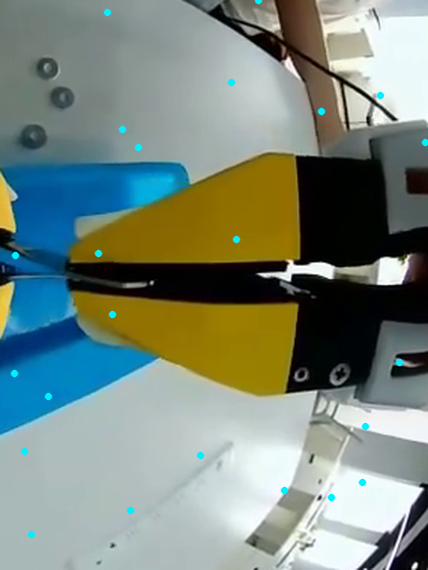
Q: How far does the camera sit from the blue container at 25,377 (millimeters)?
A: 150 millimetres.
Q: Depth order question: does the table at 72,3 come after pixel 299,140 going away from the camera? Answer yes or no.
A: No.
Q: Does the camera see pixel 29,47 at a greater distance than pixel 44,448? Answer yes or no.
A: No.
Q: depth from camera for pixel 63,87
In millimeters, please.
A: 159 millimetres.
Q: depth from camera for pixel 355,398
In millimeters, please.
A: 72 millimetres.
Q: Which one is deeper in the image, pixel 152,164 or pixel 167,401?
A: Pixel 167,401.
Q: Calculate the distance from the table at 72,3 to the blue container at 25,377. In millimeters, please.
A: 257 millimetres.
